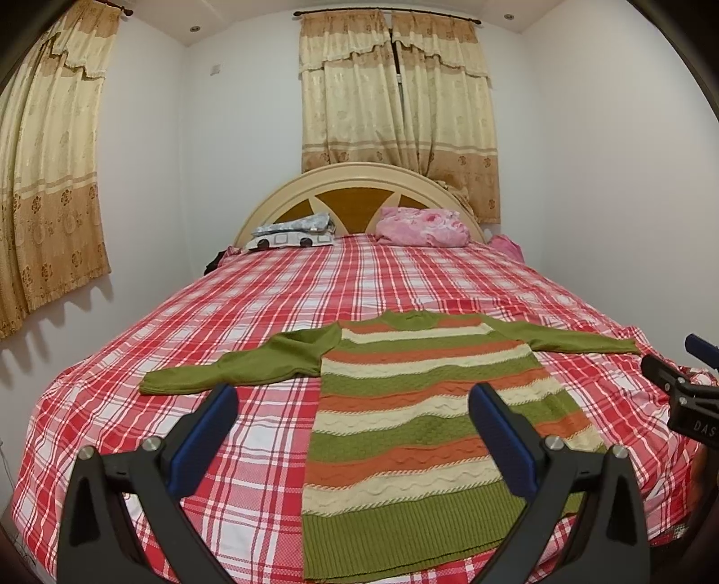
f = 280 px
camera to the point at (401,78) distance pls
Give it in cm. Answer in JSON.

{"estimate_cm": 152.8}

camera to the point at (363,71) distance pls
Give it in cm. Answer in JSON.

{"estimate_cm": 152.1}

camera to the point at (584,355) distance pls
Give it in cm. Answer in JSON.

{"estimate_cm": 43.5}

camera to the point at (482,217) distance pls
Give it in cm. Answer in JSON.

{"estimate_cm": 190.5}

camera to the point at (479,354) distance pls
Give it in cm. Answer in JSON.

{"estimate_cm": 48.9}

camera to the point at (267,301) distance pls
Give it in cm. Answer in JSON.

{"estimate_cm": 81.7}

